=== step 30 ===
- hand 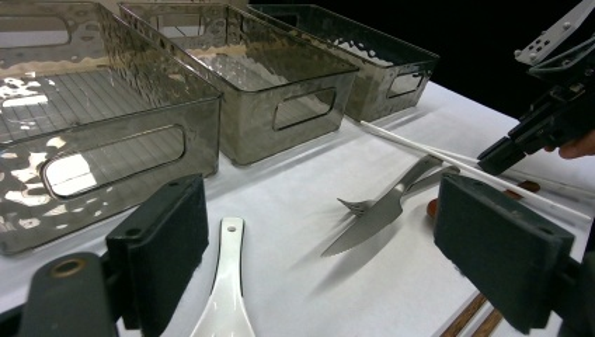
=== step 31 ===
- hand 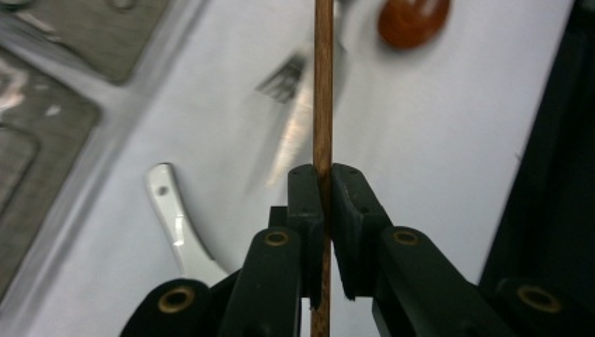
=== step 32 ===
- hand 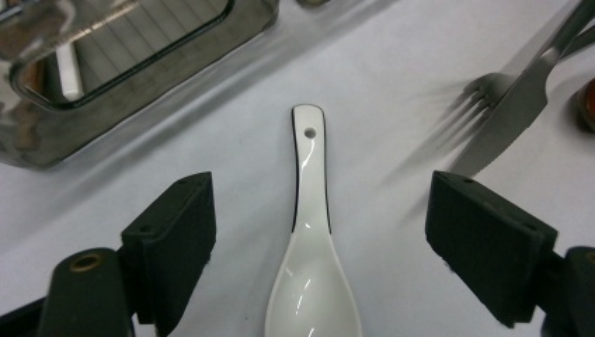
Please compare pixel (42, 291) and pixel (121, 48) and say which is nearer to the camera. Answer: pixel (42, 291)
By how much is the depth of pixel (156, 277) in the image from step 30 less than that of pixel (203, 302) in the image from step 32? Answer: 7.4 cm
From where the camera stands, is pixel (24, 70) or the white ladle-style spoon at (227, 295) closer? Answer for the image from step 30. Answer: the white ladle-style spoon at (227, 295)
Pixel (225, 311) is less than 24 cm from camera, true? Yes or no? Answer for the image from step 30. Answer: yes
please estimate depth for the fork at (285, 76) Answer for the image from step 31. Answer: about 20.2 cm
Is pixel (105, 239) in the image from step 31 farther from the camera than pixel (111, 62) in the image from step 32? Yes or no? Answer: yes
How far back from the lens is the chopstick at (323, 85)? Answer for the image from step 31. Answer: about 8.7 cm
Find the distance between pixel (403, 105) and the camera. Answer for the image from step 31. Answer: about 19.7 cm
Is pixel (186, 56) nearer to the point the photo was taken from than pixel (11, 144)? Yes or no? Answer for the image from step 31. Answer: no
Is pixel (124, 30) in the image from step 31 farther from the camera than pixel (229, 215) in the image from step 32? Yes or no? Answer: yes
